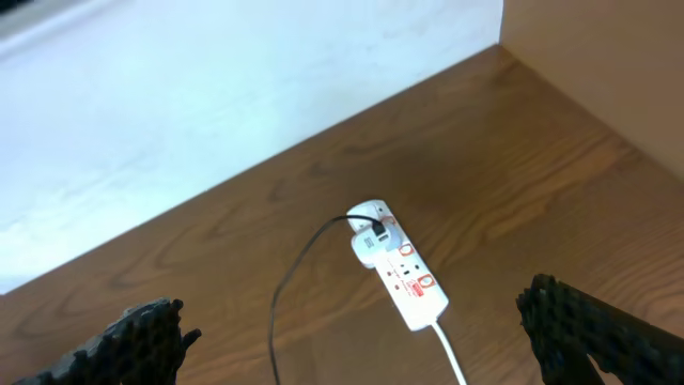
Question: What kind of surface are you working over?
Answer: It is a brown surface with a wood-grain pattern.

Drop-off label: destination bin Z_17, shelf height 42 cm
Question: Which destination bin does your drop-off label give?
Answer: The label gives destination bin Z_17.

Question: Compute the depth of the socket seen at (398, 262) in camera coordinates. Measure in millimeters.
Answer: 510 millimetres.

Question: What's the range from the camera to the spot at (404, 279) (millimeters)?
Answer: 494 millimetres.

Question: Taking 800 millimetres as the threshold, is the white wall seen at (214, 96) beyond it from the camera?
Answer: No.

Question: What's the camera depth reading for the black plug seen at (375, 228) (millimeters)?
Answer: 495 millimetres.

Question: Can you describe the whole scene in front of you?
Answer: A white power strip lies on a brown wood-grain surface, with a white adapter plugged into it and a black cable running from the adapter. A white cord leads away from the other end of the strip. Two dark, textured gripper fingers show at the lower left and lower right, and there is a white area behind the surface.

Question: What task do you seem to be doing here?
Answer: Possibly plugging in or unplugging a cable

